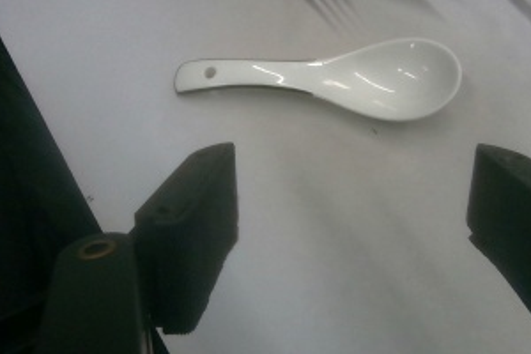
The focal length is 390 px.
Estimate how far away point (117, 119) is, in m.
0.185
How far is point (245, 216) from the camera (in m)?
0.174
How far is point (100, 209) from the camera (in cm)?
17.2
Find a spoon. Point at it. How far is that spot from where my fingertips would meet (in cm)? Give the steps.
Where the fingertips would meet: at (348, 164), depth ≈ 11.2 cm
Spoon: at (392, 80), depth ≈ 19.3 cm
Forward = object depth - fingertip depth = 19.3 - 11.2 = 8.1 cm
Right of the fingertips ≈ 2.8 cm
Down from the fingertips ≈ -3.7 cm
Total distance = √(forward² + right² + down²) = √(8.1² + 2.8² + (-3.7)²) = 9.3 cm
